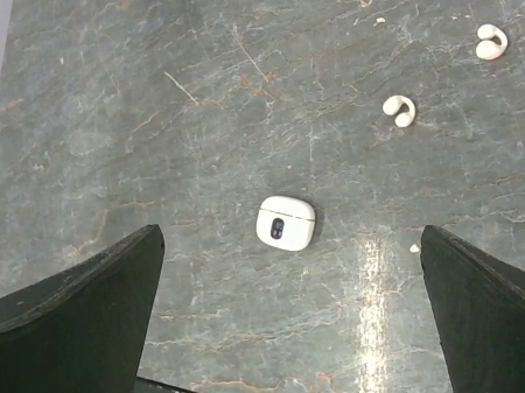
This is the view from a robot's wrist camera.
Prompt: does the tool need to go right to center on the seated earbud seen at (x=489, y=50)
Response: Yes

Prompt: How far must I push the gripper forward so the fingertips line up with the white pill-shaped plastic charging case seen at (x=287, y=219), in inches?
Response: About 5.6 in

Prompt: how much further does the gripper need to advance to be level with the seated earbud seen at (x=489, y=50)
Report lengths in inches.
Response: About 8.6 in

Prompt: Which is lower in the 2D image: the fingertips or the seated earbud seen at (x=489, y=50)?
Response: The fingertips

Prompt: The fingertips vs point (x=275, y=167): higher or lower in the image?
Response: Lower

